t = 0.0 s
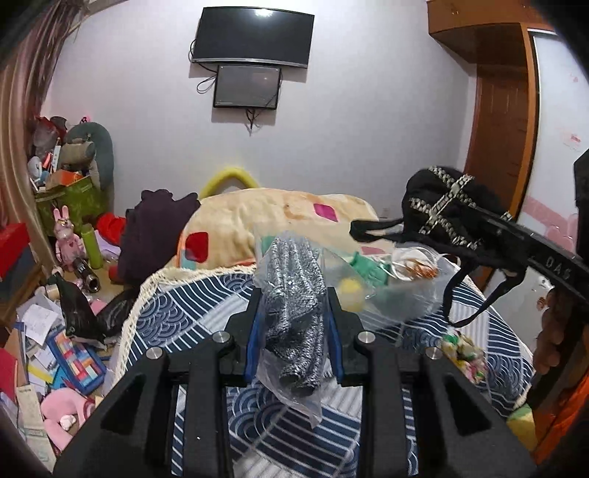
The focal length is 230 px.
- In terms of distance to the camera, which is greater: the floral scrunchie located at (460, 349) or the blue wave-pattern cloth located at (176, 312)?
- the blue wave-pattern cloth
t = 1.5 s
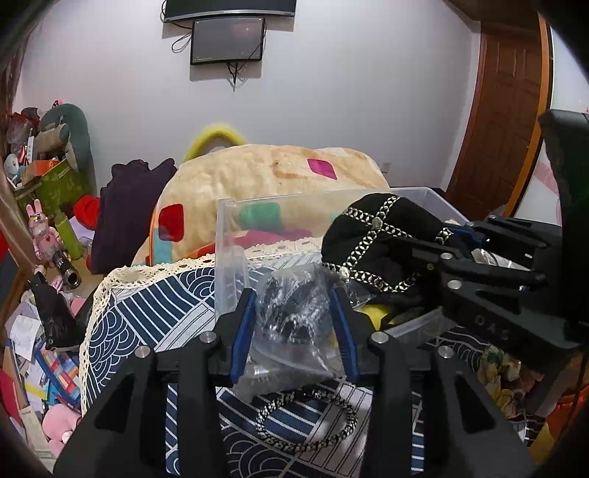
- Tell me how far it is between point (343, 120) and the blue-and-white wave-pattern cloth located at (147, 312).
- 1.56 m
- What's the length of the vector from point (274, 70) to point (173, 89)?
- 0.60 m
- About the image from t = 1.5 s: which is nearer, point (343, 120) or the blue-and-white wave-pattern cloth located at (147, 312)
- the blue-and-white wave-pattern cloth located at (147, 312)
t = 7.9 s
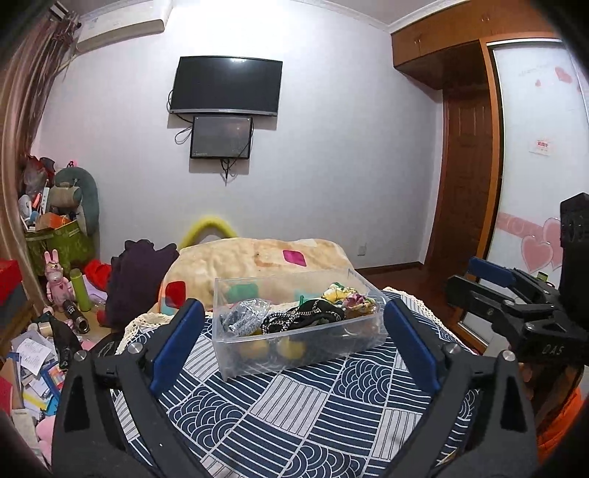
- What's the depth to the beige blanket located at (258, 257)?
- 0.81 m
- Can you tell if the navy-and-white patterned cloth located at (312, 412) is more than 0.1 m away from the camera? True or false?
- true
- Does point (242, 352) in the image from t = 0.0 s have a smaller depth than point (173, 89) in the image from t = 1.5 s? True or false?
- true
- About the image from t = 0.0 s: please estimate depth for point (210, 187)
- 1.43 m
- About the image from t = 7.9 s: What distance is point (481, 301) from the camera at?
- 0.10 m
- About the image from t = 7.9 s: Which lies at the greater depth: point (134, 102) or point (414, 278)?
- point (414, 278)
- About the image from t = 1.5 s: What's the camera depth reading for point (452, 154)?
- 1.80 m
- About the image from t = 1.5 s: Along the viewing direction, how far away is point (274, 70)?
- 1.06 m
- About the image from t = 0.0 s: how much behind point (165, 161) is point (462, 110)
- 0.27 m
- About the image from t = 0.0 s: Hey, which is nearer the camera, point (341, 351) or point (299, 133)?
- point (341, 351)
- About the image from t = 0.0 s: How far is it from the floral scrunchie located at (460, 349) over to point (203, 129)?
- 1.56 m
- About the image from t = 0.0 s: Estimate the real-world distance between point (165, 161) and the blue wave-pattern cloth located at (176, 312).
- 1.39 m
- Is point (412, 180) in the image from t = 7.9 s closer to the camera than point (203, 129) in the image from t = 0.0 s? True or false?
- false
